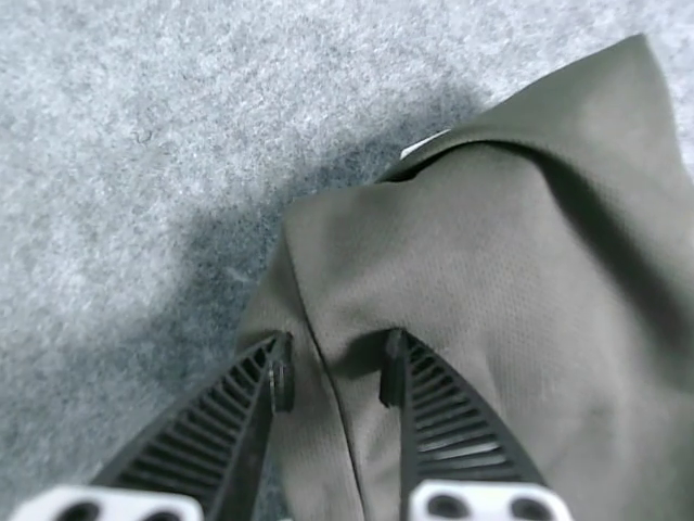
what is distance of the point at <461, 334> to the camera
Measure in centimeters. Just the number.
13.1
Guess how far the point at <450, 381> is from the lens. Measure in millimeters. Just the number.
105
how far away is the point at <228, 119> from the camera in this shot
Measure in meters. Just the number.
0.176
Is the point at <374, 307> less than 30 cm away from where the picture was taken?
Yes
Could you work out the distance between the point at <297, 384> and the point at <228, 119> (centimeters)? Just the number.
9.8
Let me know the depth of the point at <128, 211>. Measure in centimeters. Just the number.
16.6
